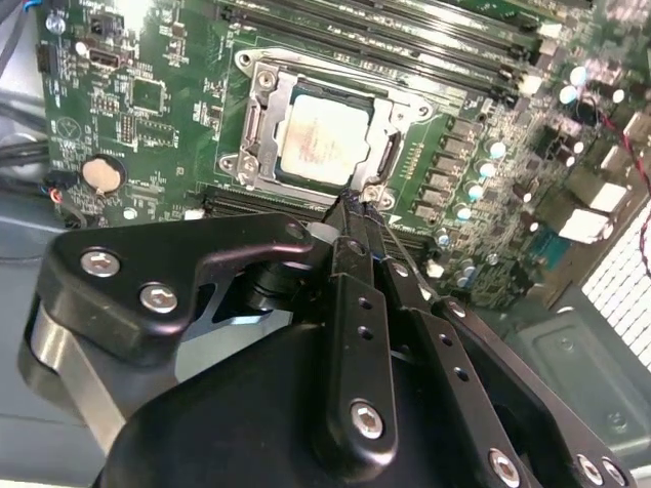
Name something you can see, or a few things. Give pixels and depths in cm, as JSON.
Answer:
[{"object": "green circuit board", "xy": [153, 141], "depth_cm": 21.8}, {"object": "dull silver-grey cpu cover", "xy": [324, 139], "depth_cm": 21.2}]

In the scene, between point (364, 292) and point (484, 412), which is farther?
point (364, 292)

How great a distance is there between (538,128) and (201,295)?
0.205 m

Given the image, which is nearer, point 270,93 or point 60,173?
point 270,93

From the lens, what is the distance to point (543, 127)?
21.8cm

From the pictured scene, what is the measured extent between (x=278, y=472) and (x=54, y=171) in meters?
0.231

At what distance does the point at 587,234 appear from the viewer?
0.728ft

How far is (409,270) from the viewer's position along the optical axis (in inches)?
5.05

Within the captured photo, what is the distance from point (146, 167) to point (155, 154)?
0.42 inches

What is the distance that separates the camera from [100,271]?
68 millimetres

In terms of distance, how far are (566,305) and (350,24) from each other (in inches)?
7.79

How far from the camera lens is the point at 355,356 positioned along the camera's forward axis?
0.074 m

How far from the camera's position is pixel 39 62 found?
191 millimetres

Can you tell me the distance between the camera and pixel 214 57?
196 mm

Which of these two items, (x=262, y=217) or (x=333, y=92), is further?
(x=333, y=92)

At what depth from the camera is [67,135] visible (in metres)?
0.215

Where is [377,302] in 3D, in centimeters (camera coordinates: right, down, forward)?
(1.2, 1.4, 9.5)

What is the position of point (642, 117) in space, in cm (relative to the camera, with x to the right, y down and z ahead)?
(15.8, -6.3, 20.1)
